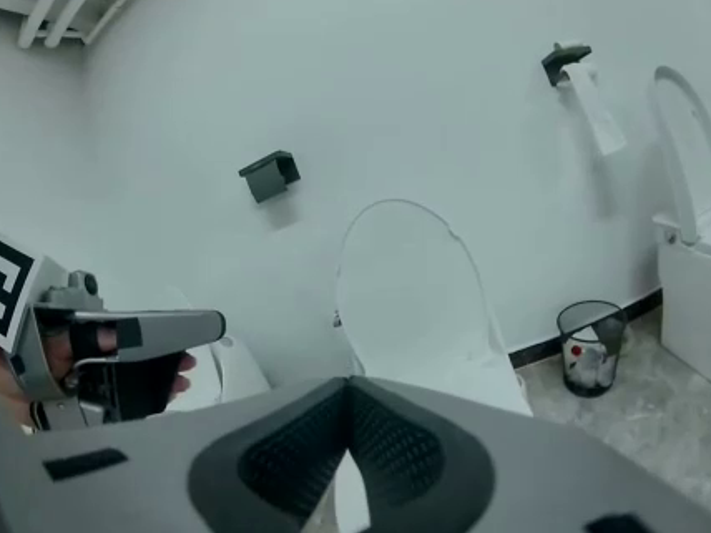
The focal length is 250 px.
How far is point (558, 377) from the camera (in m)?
0.717
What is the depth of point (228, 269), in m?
1.030
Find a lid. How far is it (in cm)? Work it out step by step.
Pixel: (406, 276)
Endpoints: (338, 300), (476, 271)
Size in the image = √((476 - 338)² + (300 - 271)²) = 141 px
Real size ≈ 33.6 cm
Distance from the camera = focal length × real size / size in the image = 250 × 33.6 / 141 = 59.6 cm
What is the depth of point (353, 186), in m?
0.839
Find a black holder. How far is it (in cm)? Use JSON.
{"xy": [268, 173], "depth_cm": 78.7}
